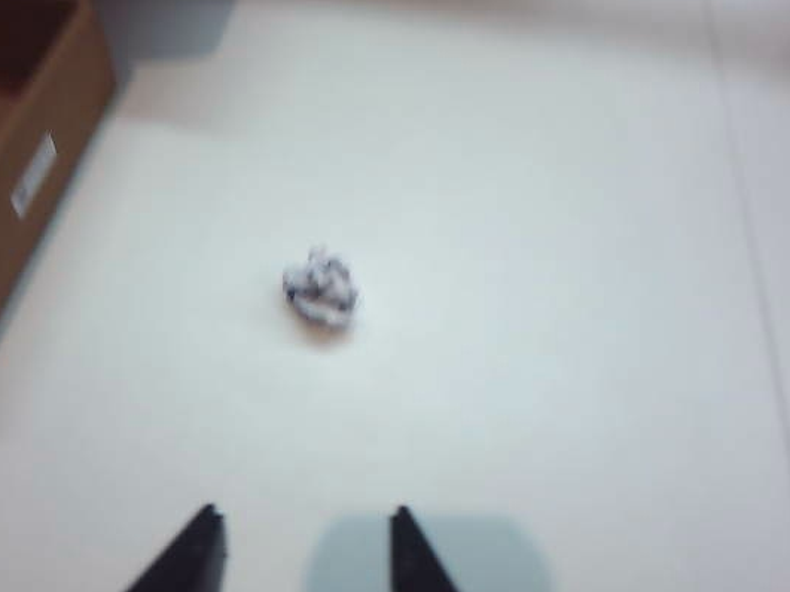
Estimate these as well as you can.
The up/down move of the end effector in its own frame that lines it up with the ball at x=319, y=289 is 8 cm down.
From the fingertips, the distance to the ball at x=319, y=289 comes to 21 cm.
